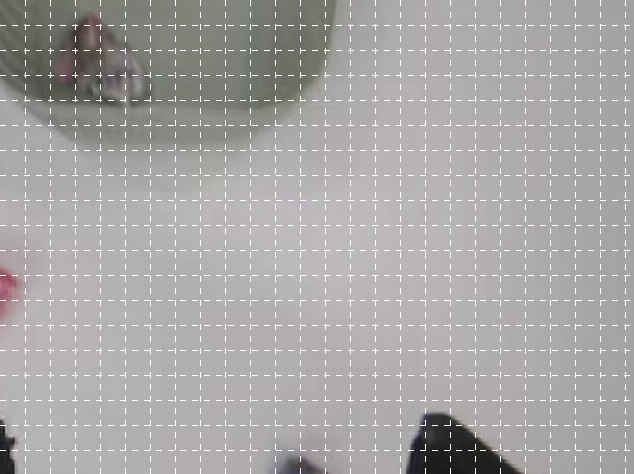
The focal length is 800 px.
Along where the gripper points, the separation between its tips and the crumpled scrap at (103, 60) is 319 mm.
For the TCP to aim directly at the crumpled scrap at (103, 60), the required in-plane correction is 48 mm left and 3 mm up.
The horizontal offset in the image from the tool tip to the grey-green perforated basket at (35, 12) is 83 mm left.
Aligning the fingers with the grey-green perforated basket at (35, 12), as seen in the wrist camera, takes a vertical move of 25 mm up.
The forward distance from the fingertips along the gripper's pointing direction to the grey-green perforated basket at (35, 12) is 333 mm.
